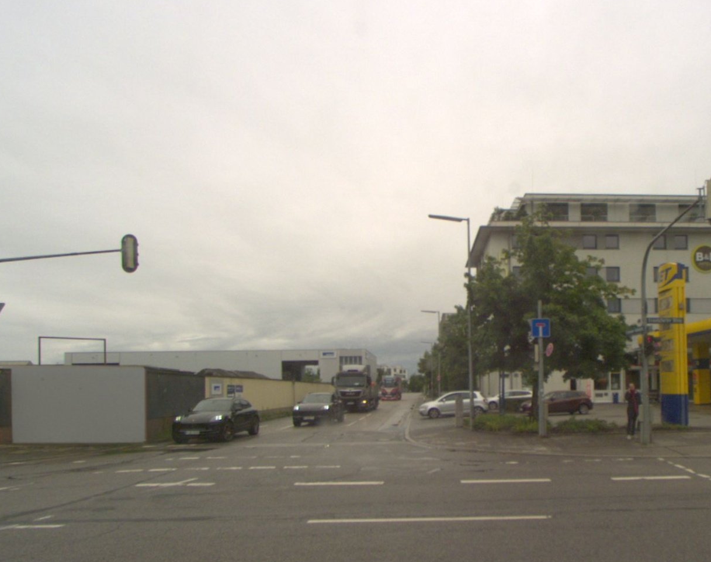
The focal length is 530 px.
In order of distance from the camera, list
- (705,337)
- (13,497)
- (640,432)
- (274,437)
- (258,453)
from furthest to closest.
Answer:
(705,337), (274,437), (258,453), (640,432), (13,497)

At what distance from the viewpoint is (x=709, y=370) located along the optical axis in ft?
111

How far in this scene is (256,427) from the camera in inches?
895

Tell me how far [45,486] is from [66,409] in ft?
24.5

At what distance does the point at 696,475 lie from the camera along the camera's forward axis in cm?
923

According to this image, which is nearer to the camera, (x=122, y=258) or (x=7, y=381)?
(x=122, y=258)

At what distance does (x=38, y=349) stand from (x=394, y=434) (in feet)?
40.4

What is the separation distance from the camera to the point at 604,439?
602 inches

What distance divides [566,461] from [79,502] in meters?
10.2

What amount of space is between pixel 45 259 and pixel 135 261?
7.15ft

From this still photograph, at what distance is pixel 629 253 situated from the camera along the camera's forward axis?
4284 centimetres

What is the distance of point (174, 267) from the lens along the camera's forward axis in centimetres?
1717

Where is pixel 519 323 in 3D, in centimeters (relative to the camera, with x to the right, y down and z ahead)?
(638, 160, 1959)

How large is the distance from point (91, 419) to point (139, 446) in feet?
5.80

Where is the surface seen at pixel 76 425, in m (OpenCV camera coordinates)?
(-8.65, 4.77, 18.55)

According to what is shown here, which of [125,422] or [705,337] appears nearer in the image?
[125,422]

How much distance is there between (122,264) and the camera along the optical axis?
16548 mm

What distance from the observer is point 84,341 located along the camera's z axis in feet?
63.8

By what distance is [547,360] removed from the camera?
56.9 ft

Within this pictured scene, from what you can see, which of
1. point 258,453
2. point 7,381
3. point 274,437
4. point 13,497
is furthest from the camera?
point 274,437

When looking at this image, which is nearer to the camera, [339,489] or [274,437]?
[339,489]

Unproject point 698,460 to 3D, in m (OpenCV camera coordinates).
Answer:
(8.46, 4.29, 11.24)

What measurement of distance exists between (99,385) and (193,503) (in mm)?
11904
